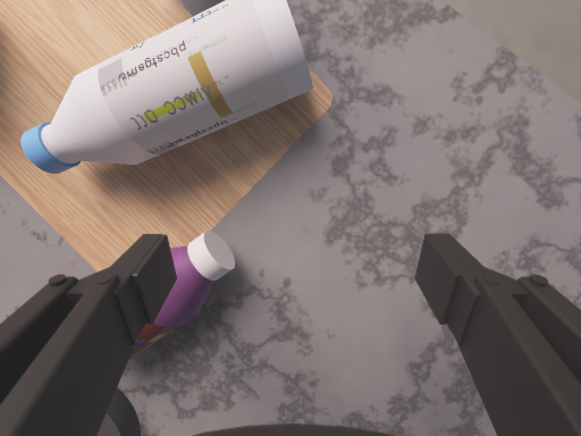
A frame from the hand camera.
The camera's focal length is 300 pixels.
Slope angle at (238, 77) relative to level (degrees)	36°
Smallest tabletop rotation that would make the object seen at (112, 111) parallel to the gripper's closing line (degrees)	20°
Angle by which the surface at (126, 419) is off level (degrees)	87°
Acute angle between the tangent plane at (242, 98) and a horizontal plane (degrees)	57°
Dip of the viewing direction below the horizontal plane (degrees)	80°
